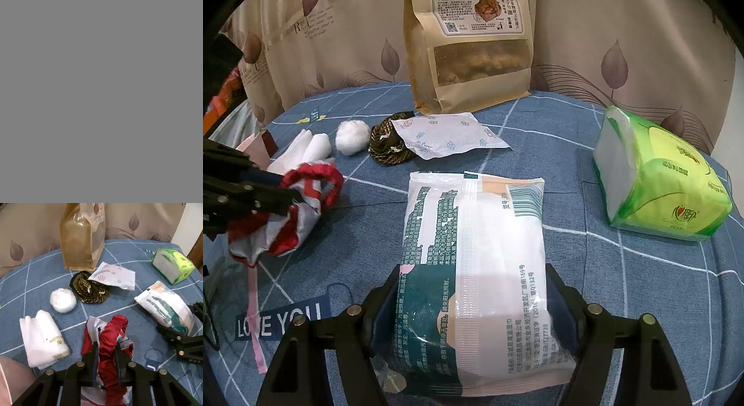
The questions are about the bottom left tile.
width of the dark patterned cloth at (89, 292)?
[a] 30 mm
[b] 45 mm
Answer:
[b] 45 mm
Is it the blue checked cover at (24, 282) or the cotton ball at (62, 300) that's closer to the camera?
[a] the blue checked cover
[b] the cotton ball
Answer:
[b] the cotton ball
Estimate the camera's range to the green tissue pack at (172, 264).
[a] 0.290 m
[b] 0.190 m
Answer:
[b] 0.190 m
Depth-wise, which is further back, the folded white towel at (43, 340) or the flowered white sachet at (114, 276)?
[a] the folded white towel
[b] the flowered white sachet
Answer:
[b] the flowered white sachet
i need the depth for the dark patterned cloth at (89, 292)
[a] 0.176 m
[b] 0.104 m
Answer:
[a] 0.176 m
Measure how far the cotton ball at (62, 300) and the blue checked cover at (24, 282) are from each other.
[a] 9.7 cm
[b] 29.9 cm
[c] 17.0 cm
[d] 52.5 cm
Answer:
[c] 17.0 cm
